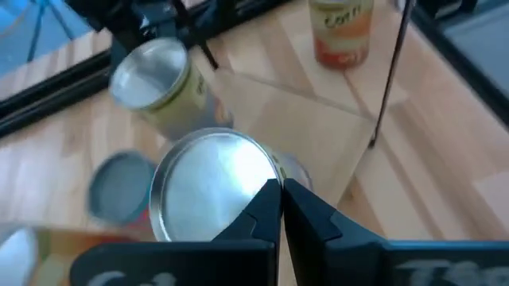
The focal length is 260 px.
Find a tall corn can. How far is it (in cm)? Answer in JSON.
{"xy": [339, 16], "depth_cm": 22.2}
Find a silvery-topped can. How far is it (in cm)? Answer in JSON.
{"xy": [157, 84], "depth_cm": 17.4}
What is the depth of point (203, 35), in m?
0.380
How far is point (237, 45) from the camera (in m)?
0.361
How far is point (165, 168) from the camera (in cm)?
12.6
